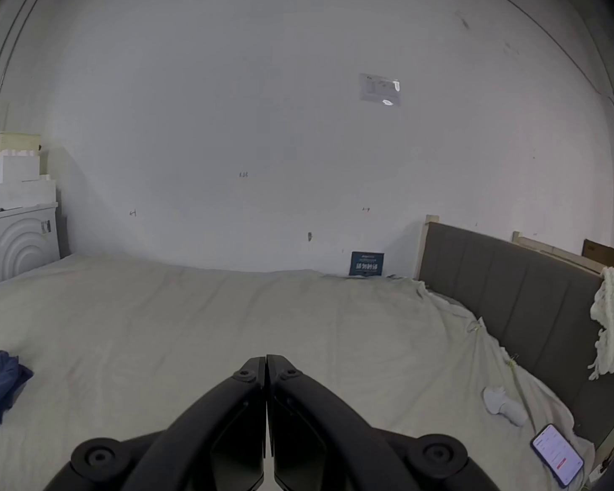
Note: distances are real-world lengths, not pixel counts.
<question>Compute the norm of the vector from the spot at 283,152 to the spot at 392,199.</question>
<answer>23.2 inches</answer>
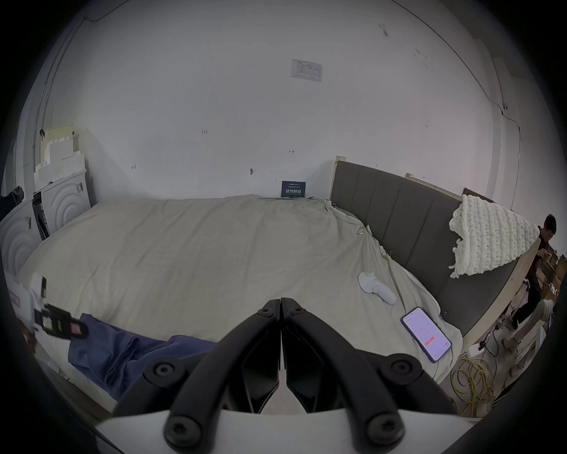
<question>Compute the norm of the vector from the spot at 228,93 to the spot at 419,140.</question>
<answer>67.9 inches</answer>
